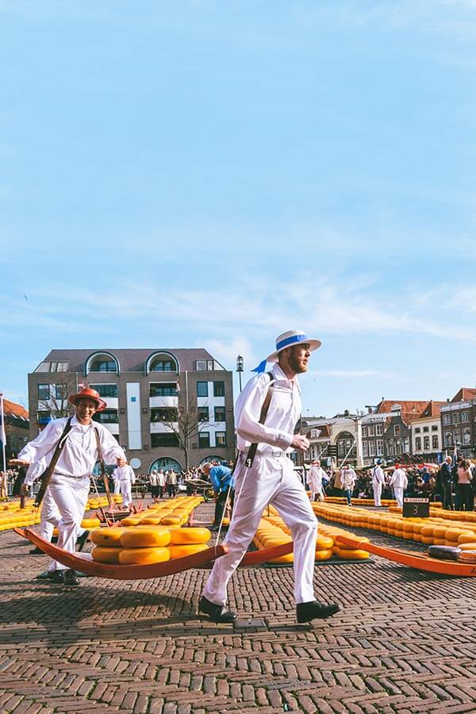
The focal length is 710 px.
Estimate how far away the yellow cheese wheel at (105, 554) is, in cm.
696.5
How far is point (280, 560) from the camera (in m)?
8.945
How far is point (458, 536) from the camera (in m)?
9.094
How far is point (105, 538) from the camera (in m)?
7.109
